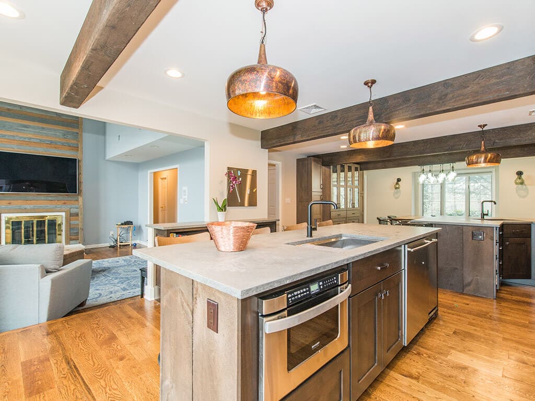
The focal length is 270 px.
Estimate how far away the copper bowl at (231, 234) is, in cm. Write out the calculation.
Endpoints: (207, 226), (256, 226)
Physical span ≈ 29.2 cm
Apparent span = 256 - 207 = 49 px
Depth = focal length × physical span / apparent span = 270 × 29.2 / 49 = 160.9 cm
